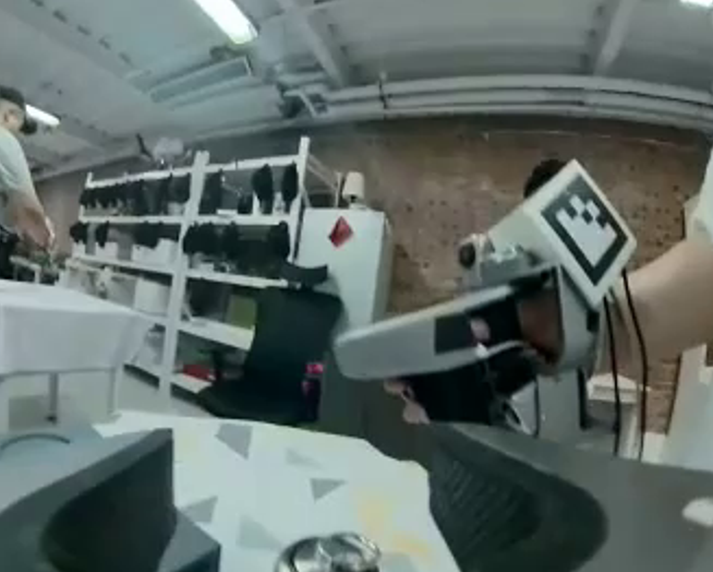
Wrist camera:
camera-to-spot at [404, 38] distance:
212 centimetres
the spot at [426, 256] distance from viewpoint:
247 centimetres
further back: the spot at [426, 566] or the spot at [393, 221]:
the spot at [393, 221]
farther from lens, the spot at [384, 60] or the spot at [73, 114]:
the spot at [73, 114]
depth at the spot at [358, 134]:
273 centimetres
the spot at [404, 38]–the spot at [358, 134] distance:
88 centimetres
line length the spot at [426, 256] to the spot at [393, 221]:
38 centimetres
